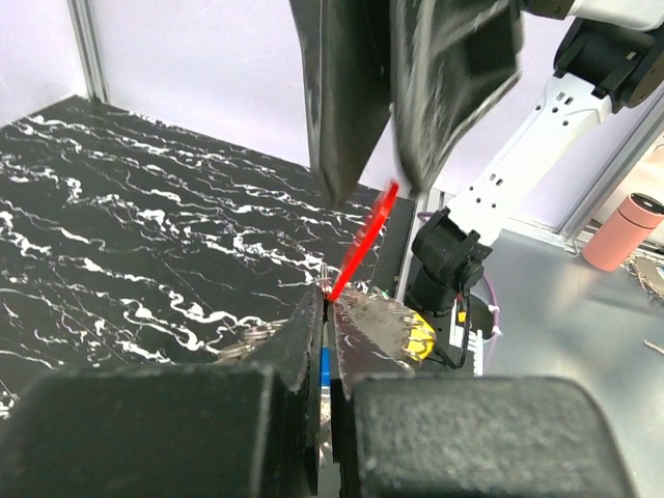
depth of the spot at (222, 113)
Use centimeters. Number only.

82.4

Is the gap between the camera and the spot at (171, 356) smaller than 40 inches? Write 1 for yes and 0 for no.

1

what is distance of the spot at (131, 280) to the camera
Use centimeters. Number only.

52.2

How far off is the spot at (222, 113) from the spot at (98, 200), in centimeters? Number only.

32.0

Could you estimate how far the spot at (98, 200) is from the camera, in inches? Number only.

24.3

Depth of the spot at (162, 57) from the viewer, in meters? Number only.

0.786

